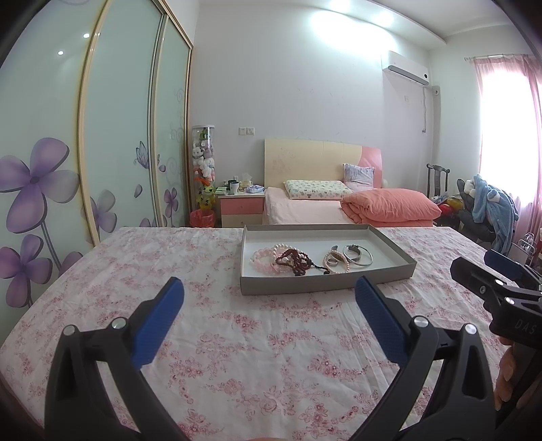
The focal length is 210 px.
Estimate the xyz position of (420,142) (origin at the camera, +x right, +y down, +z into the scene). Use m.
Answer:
(2.259, -1.177, 2.359)

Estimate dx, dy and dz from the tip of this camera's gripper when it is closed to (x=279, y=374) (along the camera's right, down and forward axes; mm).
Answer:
(10, 129, 48)

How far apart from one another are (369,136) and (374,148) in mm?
159

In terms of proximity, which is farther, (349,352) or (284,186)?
(284,186)

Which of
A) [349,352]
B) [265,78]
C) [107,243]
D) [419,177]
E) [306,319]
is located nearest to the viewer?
[349,352]

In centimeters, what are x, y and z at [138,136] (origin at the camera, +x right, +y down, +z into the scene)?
(-90.9, -58.4, 113.7)

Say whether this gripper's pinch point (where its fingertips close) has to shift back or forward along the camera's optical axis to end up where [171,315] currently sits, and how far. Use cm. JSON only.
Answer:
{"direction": "back", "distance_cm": 4.3}

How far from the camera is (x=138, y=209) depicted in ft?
4.028

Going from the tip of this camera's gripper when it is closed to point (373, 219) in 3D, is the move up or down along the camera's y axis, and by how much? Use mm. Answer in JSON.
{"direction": "up", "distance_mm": 47}

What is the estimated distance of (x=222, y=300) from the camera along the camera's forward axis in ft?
0.956

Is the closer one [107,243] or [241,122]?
[107,243]

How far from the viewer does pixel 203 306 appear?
275mm

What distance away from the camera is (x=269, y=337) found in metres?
0.230

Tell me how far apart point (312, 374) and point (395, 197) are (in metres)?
1.445

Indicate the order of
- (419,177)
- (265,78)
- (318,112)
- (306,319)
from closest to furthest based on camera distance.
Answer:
(306,319) → (265,78) → (318,112) → (419,177)

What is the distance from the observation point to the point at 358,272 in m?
0.306

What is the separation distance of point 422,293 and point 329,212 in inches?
54.86

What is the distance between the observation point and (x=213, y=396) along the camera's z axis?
0.482 feet

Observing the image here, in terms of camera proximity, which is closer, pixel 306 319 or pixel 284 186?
pixel 306 319

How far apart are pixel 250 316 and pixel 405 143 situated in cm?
312.0

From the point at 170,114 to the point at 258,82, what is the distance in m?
1.053

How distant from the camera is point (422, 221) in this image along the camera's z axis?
49.05 inches

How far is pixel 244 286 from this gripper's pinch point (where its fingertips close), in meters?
0.182

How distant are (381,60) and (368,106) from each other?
0.824 metres

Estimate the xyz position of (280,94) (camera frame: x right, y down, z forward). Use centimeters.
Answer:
(12.1, -145.0, 205.9)

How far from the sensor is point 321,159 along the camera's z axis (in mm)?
2284

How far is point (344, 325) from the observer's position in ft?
0.803
